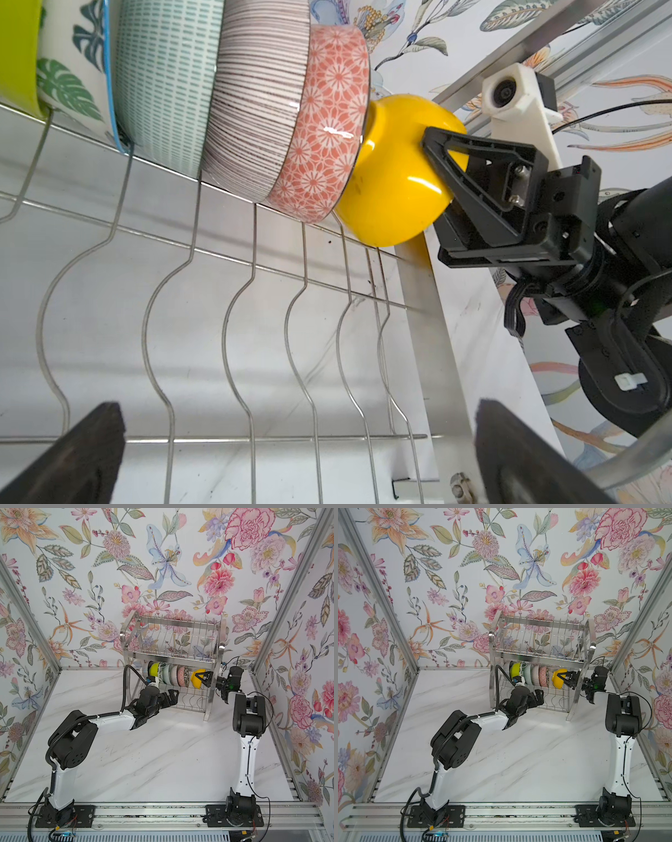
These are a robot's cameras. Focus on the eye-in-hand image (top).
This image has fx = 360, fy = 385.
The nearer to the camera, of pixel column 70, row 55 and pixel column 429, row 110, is pixel column 70, row 55.
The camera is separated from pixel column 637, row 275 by 0.266 m.
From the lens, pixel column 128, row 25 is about 0.130 m away.
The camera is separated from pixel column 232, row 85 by 0.151 m.
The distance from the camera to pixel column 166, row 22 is 0.127 m.
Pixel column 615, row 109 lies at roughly 0.507 m from the camera.
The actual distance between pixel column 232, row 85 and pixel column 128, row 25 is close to 0.044 m.
